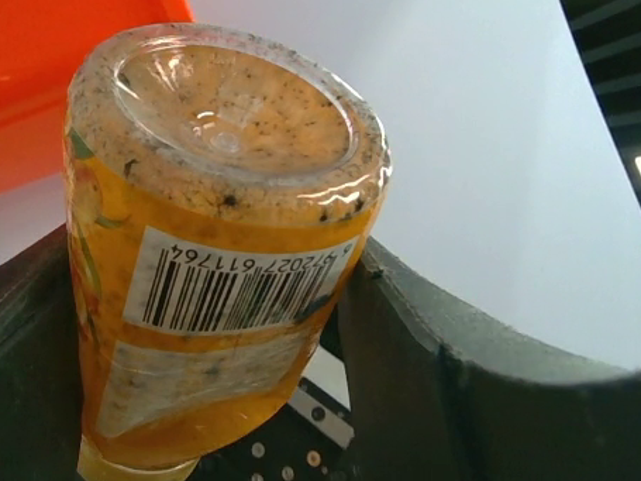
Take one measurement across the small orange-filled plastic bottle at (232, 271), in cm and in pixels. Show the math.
Physical span ≈ 8.3 cm
Edge pixels: (221, 28), (240, 436)
Span in pixels = √((240 − 221)² + (436 − 28)²) = 408 px
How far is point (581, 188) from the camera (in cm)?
83.3
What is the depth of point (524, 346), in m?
0.077
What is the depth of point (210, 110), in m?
0.104
